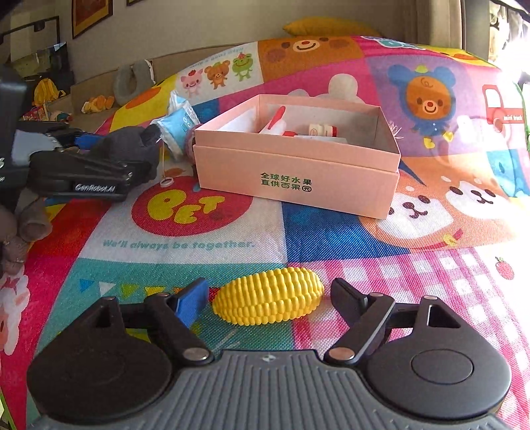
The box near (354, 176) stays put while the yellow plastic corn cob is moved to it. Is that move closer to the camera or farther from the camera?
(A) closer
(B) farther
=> B
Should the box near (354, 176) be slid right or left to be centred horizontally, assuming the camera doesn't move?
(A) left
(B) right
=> A
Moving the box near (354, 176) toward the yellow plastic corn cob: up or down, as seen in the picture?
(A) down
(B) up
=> A
